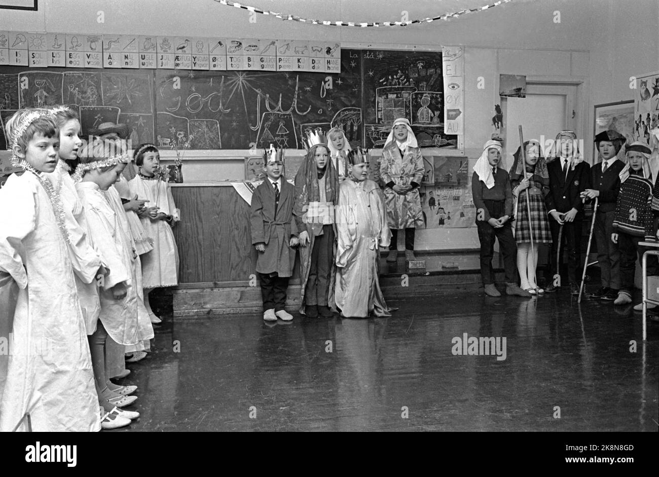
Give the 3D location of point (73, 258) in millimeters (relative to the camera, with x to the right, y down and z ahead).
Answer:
(-1151, 89, 2994)

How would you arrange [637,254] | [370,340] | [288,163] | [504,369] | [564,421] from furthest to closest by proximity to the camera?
[288,163] > [637,254] > [370,340] > [504,369] > [564,421]

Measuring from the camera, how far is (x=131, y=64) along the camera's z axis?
7289mm

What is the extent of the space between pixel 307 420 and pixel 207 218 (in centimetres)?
326

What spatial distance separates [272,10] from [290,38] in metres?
0.37

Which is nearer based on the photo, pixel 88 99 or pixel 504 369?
pixel 504 369

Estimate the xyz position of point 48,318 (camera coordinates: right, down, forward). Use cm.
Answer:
(-117, 33, 277)

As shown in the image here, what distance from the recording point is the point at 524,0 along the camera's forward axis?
329 inches

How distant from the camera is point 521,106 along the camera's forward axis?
8.52 metres

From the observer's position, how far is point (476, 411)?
11.4ft

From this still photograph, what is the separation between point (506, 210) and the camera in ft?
23.1

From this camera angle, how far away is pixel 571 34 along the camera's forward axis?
28.0ft

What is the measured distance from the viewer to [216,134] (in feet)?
24.9

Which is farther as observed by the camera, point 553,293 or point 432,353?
point 553,293

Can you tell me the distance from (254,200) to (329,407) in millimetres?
2867

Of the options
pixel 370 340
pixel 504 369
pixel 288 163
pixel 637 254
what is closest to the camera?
pixel 504 369

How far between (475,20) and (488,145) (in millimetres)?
2099

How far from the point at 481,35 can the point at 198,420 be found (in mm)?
6527

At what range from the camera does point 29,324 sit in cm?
274

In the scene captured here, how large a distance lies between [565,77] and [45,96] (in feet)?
20.6

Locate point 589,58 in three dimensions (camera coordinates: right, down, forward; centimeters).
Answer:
(337, -233, 860)

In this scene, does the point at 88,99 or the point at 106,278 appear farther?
the point at 88,99

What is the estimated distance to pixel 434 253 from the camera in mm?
7801
